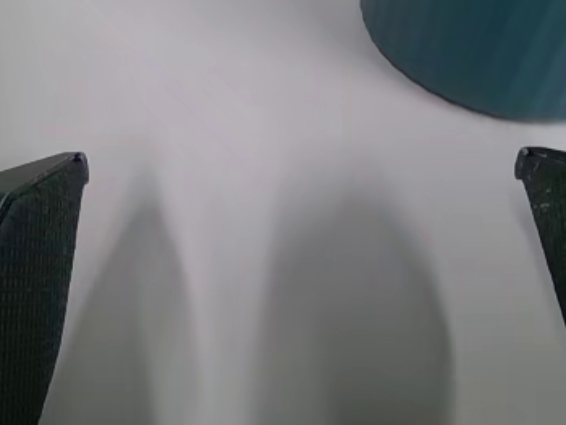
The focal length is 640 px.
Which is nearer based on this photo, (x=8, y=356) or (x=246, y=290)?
(x=8, y=356)

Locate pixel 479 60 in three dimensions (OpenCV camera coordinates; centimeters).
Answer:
(4.0, -3.1, 13.0)

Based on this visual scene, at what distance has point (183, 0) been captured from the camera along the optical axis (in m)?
0.163

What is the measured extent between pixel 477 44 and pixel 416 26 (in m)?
0.015

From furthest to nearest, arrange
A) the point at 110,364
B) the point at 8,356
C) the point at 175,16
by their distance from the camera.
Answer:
1. the point at 175,16
2. the point at 110,364
3. the point at 8,356

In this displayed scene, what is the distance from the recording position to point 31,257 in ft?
0.249

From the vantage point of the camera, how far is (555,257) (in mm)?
94

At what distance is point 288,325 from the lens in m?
0.114

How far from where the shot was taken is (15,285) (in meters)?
0.071

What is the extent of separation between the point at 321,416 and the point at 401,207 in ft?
0.144

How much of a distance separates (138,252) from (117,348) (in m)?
0.019

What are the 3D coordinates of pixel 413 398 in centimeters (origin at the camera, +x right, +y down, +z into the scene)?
(2.1, 3.0, 10.8)

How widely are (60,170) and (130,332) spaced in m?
0.035

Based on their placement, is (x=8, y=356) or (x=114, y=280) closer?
(x=8, y=356)

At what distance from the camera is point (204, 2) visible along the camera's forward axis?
0.164m

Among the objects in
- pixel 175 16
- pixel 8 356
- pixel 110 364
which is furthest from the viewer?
pixel 175 16

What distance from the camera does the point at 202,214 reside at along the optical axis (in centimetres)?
12.5

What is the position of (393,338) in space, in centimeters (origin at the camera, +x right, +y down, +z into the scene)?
(1.9, 2.1, 11.4)

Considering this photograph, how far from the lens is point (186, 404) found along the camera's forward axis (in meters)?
0.104

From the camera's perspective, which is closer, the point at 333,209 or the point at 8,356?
the point at 8,356

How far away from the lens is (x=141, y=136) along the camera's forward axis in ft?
0.444

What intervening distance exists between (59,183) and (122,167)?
4.4 centimetres
